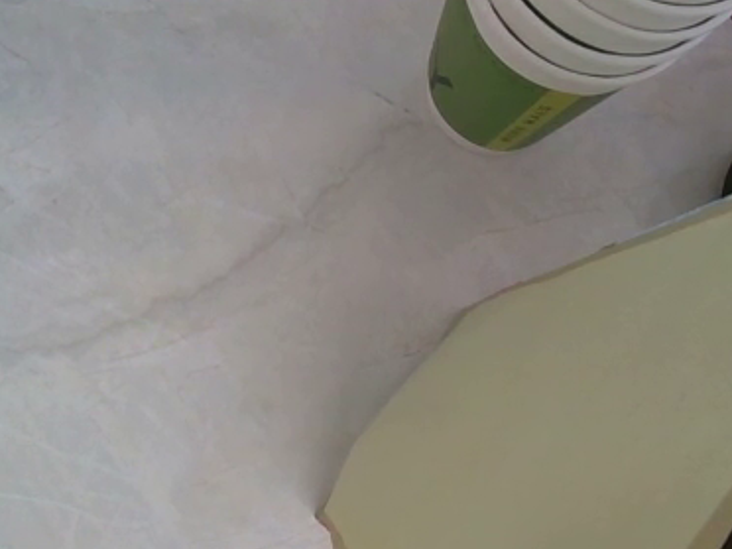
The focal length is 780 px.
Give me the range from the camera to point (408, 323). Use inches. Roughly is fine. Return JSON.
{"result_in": 13}
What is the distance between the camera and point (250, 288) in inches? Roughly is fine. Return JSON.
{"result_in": 13}
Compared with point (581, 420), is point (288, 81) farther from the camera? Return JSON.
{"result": true}
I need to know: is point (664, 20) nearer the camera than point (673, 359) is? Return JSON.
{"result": false}
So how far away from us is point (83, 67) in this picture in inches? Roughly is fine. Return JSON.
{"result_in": 13}
